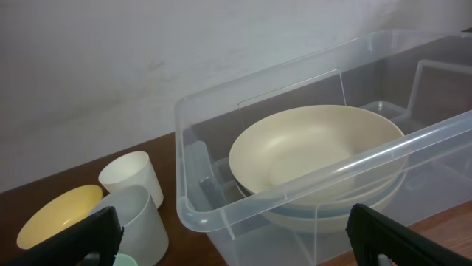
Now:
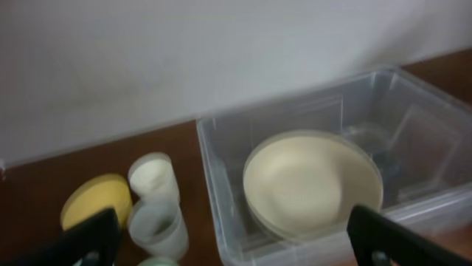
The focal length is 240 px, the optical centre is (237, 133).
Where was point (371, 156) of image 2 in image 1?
hidden
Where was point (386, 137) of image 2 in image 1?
[401, 106]
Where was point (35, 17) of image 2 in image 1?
[14, 26]
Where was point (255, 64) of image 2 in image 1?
[244, 60]
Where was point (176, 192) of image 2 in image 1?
[156, 190]
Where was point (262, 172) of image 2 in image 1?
[256, 153]
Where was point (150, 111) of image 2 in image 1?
[138, 121]
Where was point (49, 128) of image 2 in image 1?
[30, 148]
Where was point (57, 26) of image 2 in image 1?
[36, 34]
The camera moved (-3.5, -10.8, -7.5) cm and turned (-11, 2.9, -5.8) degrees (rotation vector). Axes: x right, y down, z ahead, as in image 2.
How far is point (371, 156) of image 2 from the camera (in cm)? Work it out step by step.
In image 1: hidden, so can't triangulate
Depth ≈ 47.6 cm
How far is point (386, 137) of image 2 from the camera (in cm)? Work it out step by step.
In image 1: (401, 106)
Lens distortion: small
With the camera's turn undone = (401, 106) rotated by (11, -2.9, 5.8) degrees = (393, 76)
Parallax in y = 76 - 137 = -61 px
Pixels from centre = 76 - 133 = -57 px
Depth = (focal length · move down - pixels from centre · move ahead) / parallax = (240 · (-10.8) - (-57) · (-7.5)) / (-61) = (-2592 - 427.5) / (-61) = -3019.5 / (-61) = 49.5 cm
